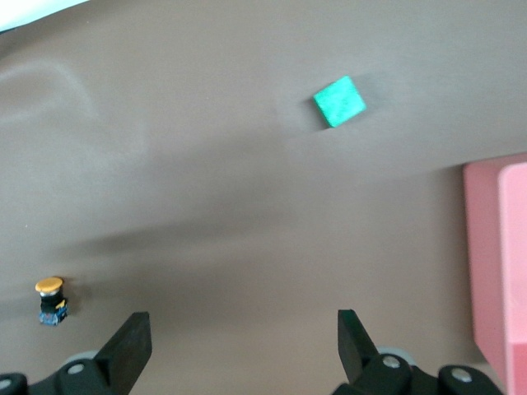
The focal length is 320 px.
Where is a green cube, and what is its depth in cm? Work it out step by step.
Position in the image: (339, 100)
Opposite edges: (321, 112), (357, 91)
Span in the image = sqrt((357 - 321)^2 + (112 - 91)^2) = 42 px
Real span: about 5.1 cm
Distance from the camera = focal length * real span / span in the image = 320 * 5.1 / 42 = 38.9 cm
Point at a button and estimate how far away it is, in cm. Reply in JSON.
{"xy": [52, 300], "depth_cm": 54.2}
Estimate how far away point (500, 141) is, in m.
0.44
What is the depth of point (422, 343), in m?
0.52
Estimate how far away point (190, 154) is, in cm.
48.6
